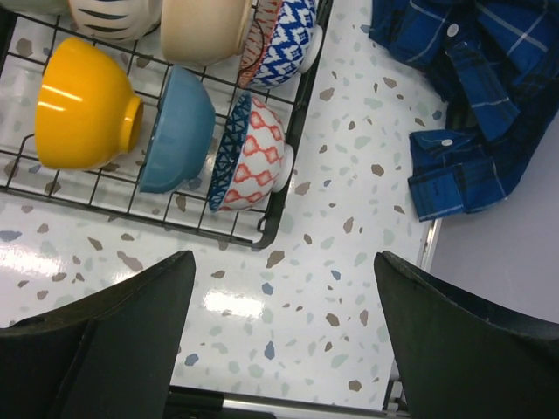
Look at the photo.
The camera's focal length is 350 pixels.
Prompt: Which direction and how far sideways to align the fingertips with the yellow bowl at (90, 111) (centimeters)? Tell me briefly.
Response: 14.6 cm to the left.

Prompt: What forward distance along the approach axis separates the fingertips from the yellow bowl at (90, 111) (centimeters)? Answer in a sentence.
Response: The yellow bowl at (90, 111) is 14.2 cm ahead.

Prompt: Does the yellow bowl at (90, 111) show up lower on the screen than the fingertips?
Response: No.

